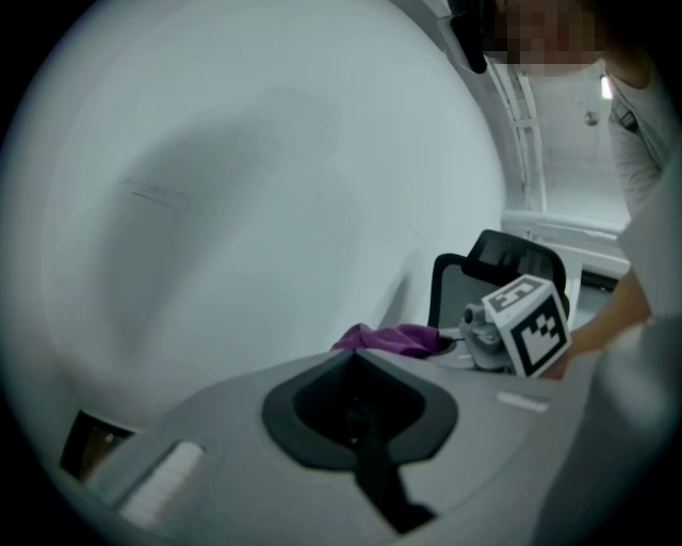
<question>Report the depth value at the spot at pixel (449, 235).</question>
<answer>The camera is 83.6 cm from the spot at pixel (449, 235).</answer>
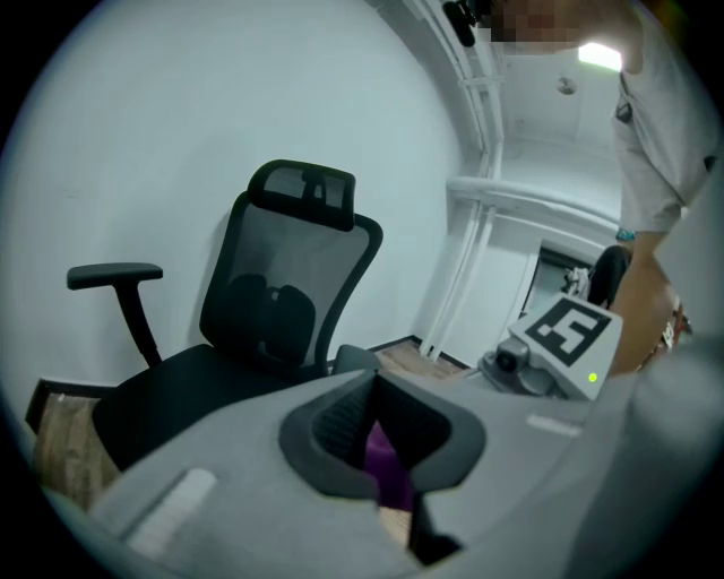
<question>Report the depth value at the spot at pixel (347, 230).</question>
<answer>The camera is 46.5 cm from the spot at pixel (347, 230).</answer>
